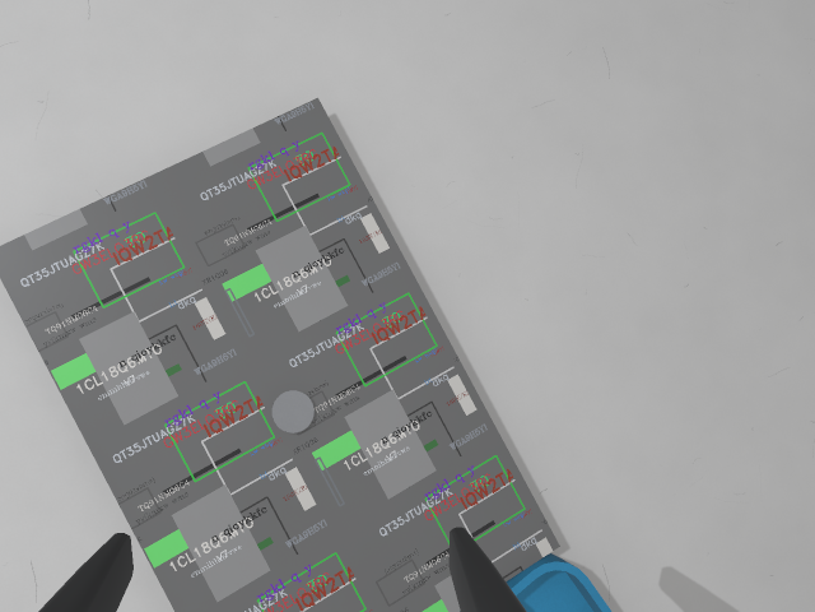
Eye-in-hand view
how far forward must the claw go to be level with the coin
Answer: 143 mm.
how far forward must the claw go to be level with the book
Answer: 155 mm.
how far forward must the claw go to be level with the surface at <623, 142>
Answer: 222 mm.
how far forward must the claw go to be level with the surface at <283, 184>
Answer: 177 mm.
how far forward must the claw go to be level with the surface at <117, 235>
Answer: 160 mm.
Am I to the right of the book, meaning I should slide left? (Y/N)
Answer: Y.
does the gripper need to shift left to line up with the surface at <117, 235>
(Y/N)
Answer: Y.
I need to line up with the surface at <623, 142>. How far sideways?
Answer: Right by 156 mm.
